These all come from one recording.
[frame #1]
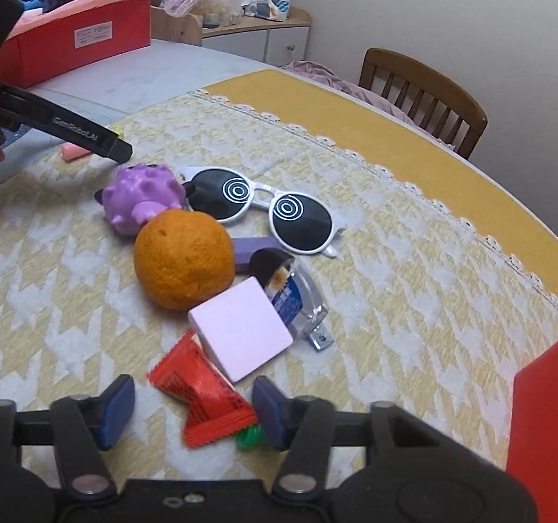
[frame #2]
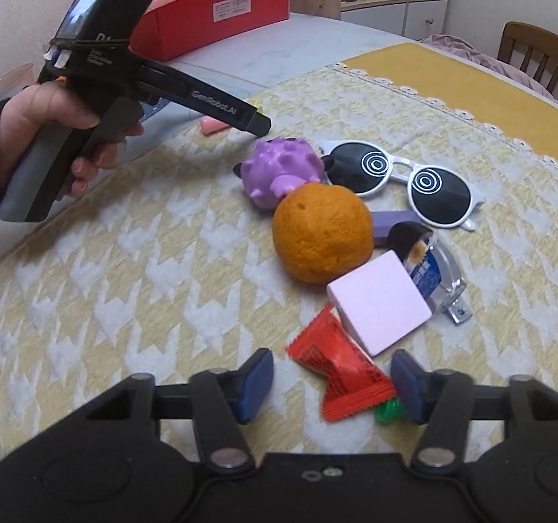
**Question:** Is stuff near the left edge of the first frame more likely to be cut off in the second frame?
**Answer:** no

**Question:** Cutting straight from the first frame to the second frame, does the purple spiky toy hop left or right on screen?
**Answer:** right

